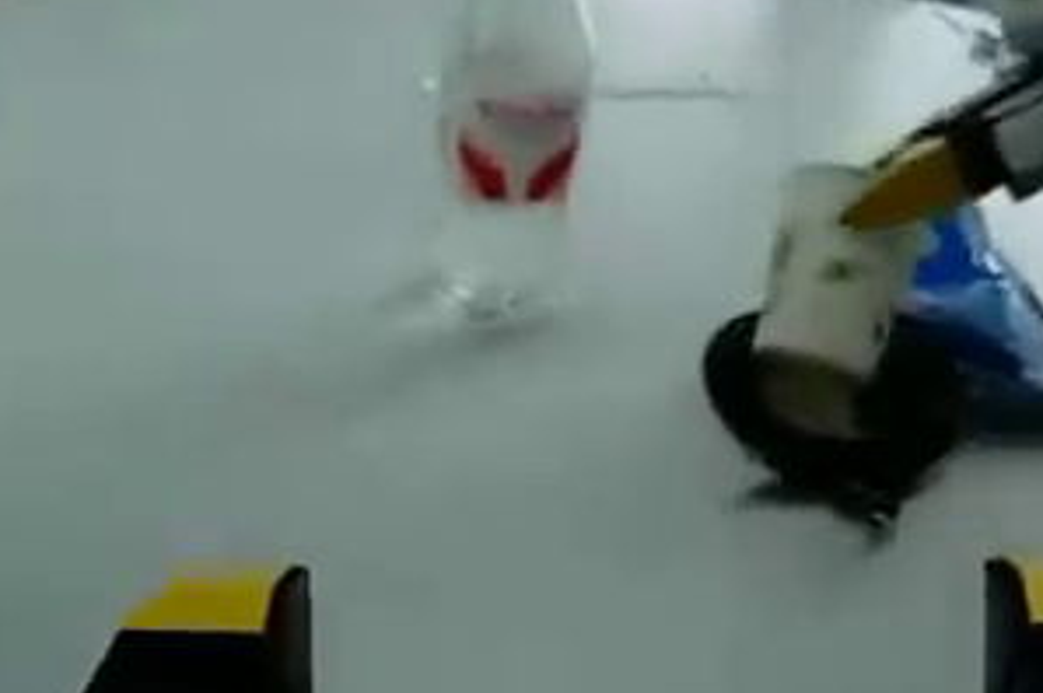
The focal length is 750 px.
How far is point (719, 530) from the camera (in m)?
0.250
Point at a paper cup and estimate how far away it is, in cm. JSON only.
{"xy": [838, 288], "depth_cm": 28.6}
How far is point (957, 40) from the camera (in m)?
1.218
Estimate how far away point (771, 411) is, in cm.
29.3
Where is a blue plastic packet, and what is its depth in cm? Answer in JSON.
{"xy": [967, 295], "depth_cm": 33.5}
